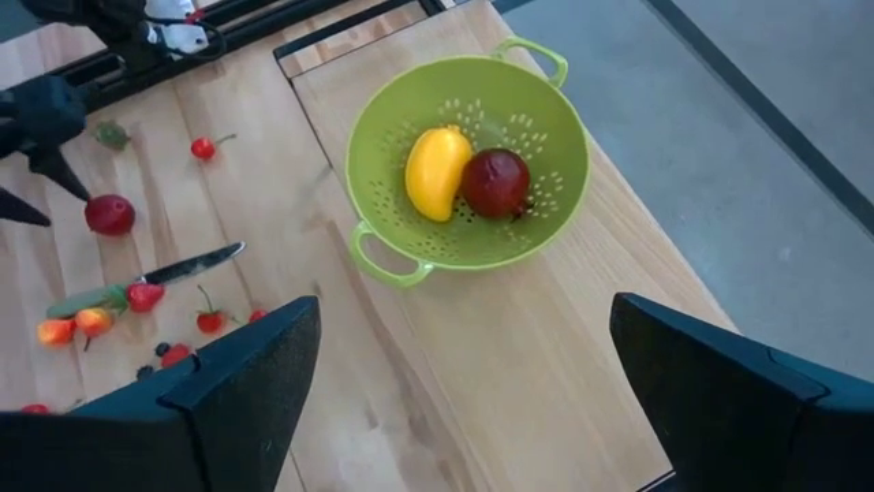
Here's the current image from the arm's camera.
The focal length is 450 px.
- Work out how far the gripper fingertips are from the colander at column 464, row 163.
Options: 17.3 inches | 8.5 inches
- 8.5 inches
